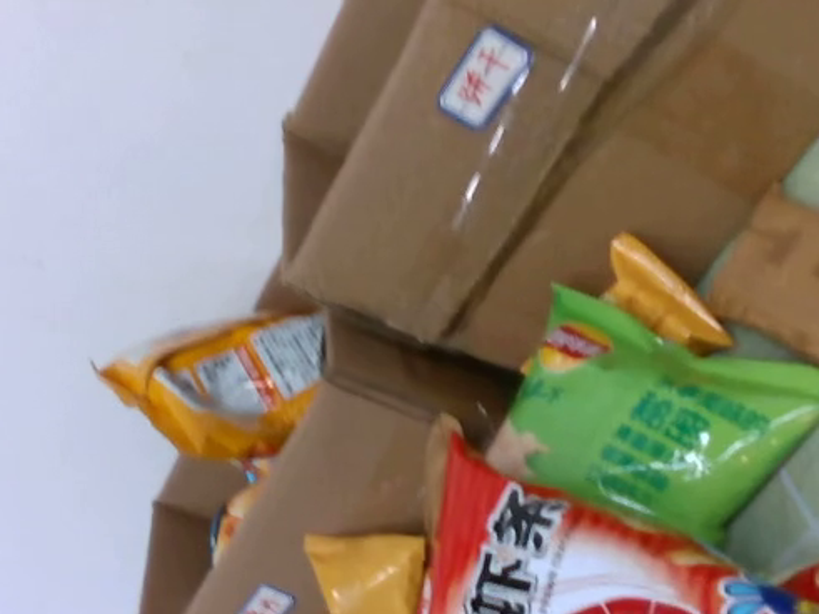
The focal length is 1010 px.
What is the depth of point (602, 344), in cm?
46.0
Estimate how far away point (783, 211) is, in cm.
44.6
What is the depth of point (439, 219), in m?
0.470
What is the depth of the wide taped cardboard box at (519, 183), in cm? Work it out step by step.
Actual span ≈ 20.3 cm
Edge pixels: (336, 183), (769, 183)
Span in the image = 769 - 336 = 433 px
Distance from the camera = focal length × actual span / span in the image = 1010 × 20.3 / 433 = 47.4 cm
